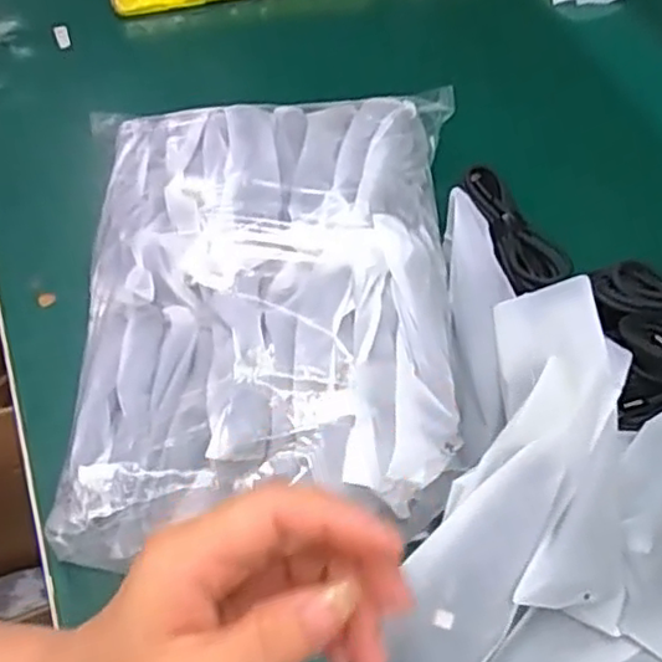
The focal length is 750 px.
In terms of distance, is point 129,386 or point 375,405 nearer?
point 375,405

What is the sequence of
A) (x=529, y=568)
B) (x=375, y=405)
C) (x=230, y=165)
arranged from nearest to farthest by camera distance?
(x=529, y=568), (x=375, y=405), (x=230, y=165)

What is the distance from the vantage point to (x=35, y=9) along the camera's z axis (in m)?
0.64

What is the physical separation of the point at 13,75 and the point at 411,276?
0.40 m

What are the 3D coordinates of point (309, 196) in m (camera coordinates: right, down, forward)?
(-0.011, -0.072, 0.407)

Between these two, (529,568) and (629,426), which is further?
(629,426)

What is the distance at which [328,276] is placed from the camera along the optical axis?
37.5cm

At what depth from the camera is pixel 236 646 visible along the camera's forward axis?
8.69 inches

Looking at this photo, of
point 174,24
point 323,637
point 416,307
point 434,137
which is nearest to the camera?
point 323,637

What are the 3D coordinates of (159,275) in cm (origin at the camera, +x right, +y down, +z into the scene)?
(-9.0, -2.9, 40.3)

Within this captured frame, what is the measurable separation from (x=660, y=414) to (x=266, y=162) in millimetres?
251

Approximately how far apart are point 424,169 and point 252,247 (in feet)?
0.43

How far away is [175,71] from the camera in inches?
26.63

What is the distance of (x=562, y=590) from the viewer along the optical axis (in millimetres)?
299

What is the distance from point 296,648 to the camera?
0.734 feet

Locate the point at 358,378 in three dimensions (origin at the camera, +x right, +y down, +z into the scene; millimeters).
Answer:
(13, 22, 339)

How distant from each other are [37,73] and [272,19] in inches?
8.07

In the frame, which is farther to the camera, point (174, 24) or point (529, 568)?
point (174, 24)

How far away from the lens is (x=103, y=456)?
0.37 meters

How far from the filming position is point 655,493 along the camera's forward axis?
34.0 centimetres

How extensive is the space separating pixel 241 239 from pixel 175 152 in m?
0.09

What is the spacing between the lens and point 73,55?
2.066ft

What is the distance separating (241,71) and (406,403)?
1.522 ft
